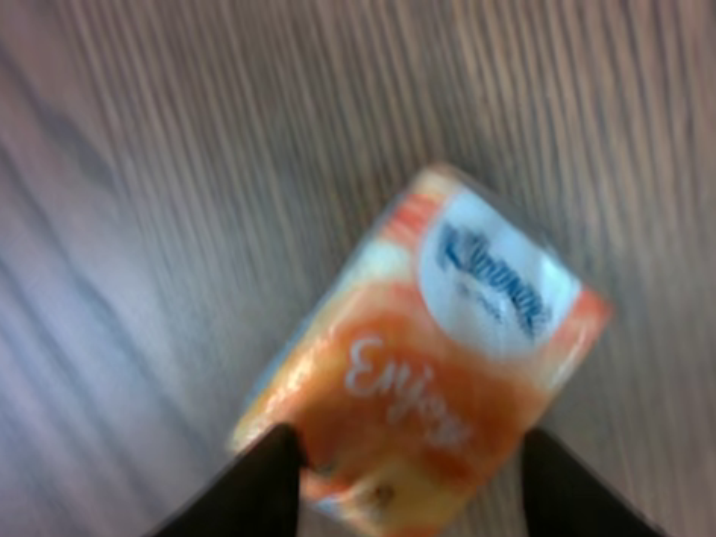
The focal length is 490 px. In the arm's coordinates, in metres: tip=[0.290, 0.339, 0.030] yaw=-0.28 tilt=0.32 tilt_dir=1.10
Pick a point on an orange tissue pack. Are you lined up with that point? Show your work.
Orange tissue pack: at (428, 357)
Where the gripper would land: (421, 446)
Gap right in the image ≈ 0.001 m
Gap up in the image ≈ 0.018 m
Image right, in the arm's axes = (cos(yaw), sin(yaw)) = (cos(-0.28), sin(-0.28)) = (0.961, -0.276)
Image up, in the arm's axes = (-sin(yaw), cos(yaw)) = (0.276, 0.961)
Move = gap right × image right + gap up × image up = 0.001 × (0.961, -0.276) + 0.018 × (0.276, 0.961) = (0.006, 0.017) m
Goal = tip + move = (0.290, 0.339) + (0.006, 0.017) = (0.296, 0.356) m
Length of the move = √(0.006² + 0.017²) = 0.018 m
Lined up (within 0.02 m)? 0.018 < 0.02, so yes
